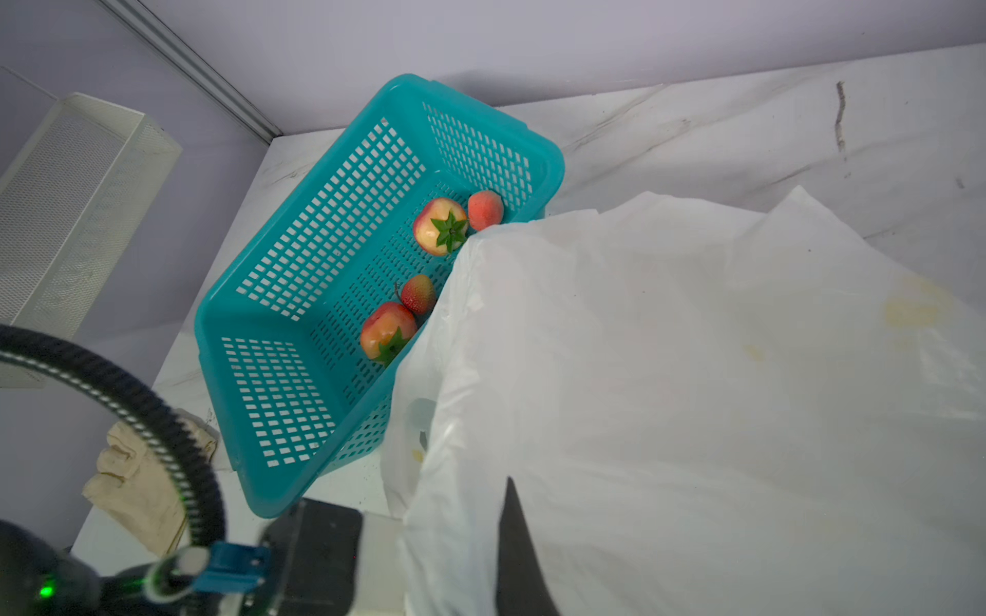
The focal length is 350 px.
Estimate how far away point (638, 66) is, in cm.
38.4
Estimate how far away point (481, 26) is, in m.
0.393
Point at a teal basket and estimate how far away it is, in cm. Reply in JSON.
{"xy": [299, 392], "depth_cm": 37.4}
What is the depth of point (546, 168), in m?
0.266
